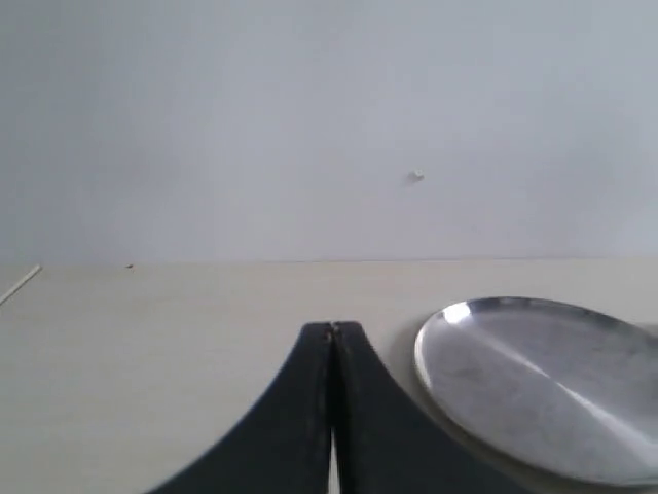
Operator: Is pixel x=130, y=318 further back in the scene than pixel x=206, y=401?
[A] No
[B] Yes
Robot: [B]
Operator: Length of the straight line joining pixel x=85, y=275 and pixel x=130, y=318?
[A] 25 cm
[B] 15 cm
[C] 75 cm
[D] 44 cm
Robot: [B]
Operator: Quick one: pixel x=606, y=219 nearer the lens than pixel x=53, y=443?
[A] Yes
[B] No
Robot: [B]
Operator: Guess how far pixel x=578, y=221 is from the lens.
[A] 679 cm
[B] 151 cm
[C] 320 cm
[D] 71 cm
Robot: [D]
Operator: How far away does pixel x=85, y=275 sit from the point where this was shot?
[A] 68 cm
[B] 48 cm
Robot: [A]
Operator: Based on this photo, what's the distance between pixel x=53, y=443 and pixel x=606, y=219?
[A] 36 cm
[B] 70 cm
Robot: [B]
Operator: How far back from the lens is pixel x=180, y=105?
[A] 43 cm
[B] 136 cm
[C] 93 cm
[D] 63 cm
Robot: [D]
